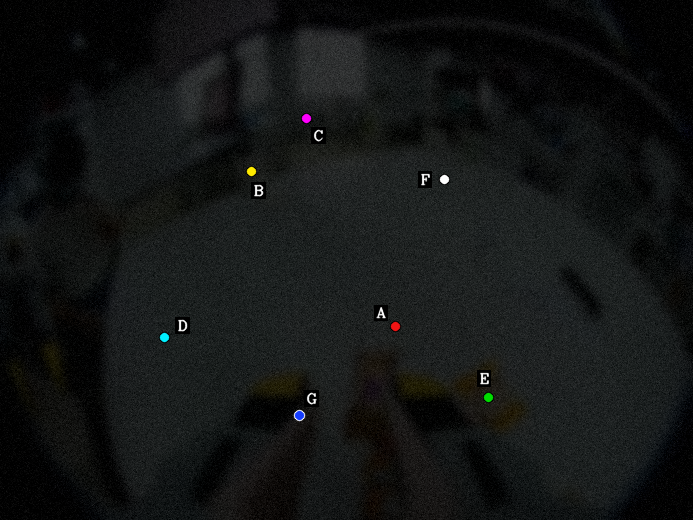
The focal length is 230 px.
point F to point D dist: 649 millimetres.
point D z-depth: 205 millimetres.
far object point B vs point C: Point C.
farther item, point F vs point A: Point F.
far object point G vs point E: Point E.
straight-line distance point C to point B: 4462 millimetres.
